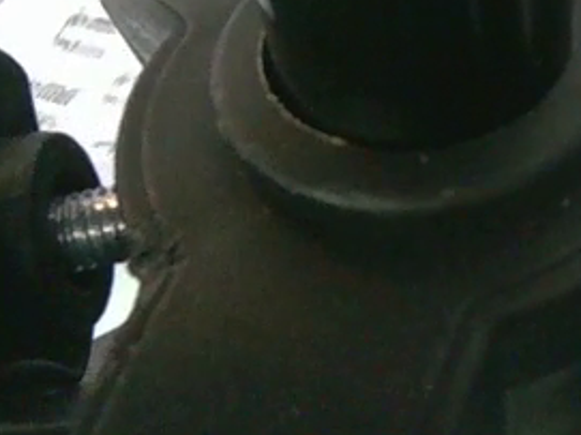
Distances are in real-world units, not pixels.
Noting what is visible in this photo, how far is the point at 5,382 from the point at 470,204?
4.2cm

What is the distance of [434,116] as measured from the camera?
0.07 metres

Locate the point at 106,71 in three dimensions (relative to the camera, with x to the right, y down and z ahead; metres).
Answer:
(-0.107, -0.090, 0.596)

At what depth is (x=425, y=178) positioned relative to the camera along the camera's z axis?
67 millimetres

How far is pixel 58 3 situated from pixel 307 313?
627 millimetres

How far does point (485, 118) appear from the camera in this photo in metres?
0.07

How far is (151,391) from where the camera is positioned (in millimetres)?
65

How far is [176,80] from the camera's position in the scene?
0.08m

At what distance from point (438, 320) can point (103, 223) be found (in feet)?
0.12

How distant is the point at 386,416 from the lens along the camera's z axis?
0.06m

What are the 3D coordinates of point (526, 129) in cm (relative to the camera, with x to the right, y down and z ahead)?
(1.8, -0.6, 6.8)

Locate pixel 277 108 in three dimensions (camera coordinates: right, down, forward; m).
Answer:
(-0.001, -0.009, 0.074)

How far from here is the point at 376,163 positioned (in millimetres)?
69

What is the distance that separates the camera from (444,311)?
64mm

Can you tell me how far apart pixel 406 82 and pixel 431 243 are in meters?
0.01

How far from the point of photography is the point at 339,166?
2.74 inches
